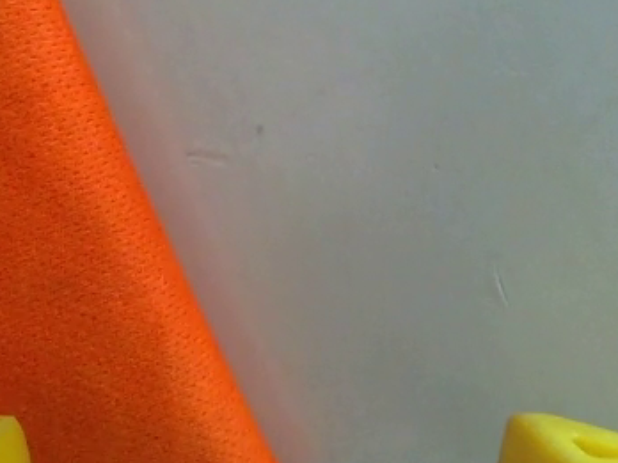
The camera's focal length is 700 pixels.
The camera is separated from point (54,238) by 11 cm.
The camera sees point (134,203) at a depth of 11 cm.
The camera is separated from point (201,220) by 12 cm.
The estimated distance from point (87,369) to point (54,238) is 2 cm.
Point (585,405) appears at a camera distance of 11 cm.
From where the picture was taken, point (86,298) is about 11 cm away.
